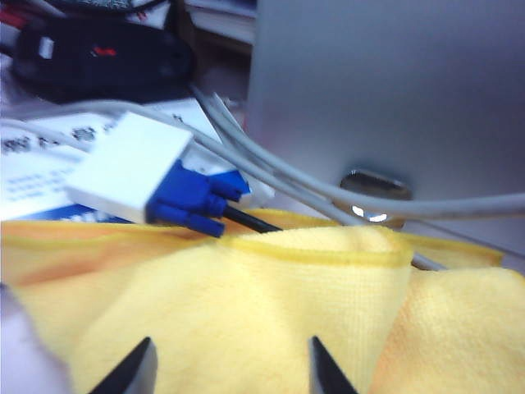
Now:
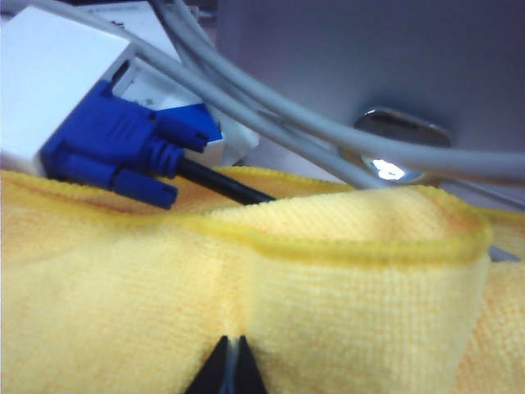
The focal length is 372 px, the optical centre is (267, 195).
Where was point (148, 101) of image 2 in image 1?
[201, 169]
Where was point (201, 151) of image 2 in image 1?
[237, 201]
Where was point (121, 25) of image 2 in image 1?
[180, 118]
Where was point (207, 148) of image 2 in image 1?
[241, 198]
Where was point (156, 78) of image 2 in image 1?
[206, 154]
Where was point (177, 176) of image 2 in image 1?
[223, 217]
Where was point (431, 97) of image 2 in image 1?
[392, 162]
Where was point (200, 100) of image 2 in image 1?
[235, 167]
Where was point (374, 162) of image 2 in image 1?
[354, 207]
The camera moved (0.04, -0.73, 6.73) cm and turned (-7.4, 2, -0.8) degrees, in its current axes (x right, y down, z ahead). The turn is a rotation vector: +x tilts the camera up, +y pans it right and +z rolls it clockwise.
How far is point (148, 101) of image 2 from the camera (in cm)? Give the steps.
Match in image 1: (201, 169)
Lens distortion: small
Without the rotation = (201, 169) rotated by (7.4, -2, 0.8) degrees = (187, 119)
Shift in x = 187 - 148 = 39 px
Pixels from centre = 187 - 267 = -80 px
Depth = (focal length * move right - pixels from centre * move ahead) / shift = (372 * 0.04 - (-80) * 6.73) / 39 = (14.88 - (-538.4)) / 39 = 553.28 / 39 = 14.2 cm
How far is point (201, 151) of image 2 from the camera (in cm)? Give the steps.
Match in image 1: (237, 201)
Lens distortion: small
Without the rotation = (237, 201) rotated by (7.4, -2, 0.8) degrees = (224, 152)
Shift in x = 224 - 201 = 23 px
Pixels from centre = 224 - 267 = -43 px
Depth = (focal length * move right - pixels from centre * move ahead) / shift = (372 * 0.04 - (-43) * 6.73) / 23 = (14.88 - (-289.39)) / 23 = 304.27 / 23 = 13.2 cm
